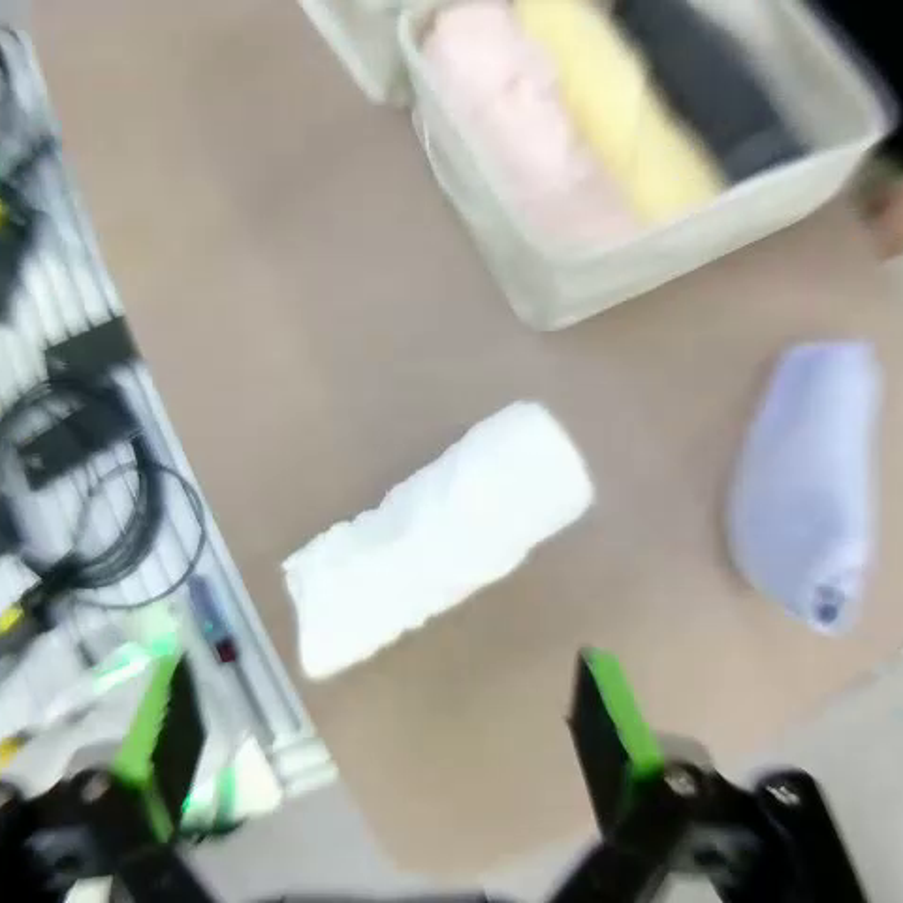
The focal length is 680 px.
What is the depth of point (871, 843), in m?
1.252
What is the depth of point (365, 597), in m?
0.417
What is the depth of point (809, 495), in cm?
33.8
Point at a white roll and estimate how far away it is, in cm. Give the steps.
Pixel: (454, 527)
Opposite edges: (299, 634), (572, 443)
Apparent size = √((572 - 299)² + (634 - 443)²) = 333 px
True size ≈ 20.8 cm
Depth = focal length · true size / apparent size = 680 · 20.8 / 333 = 42.5 cm
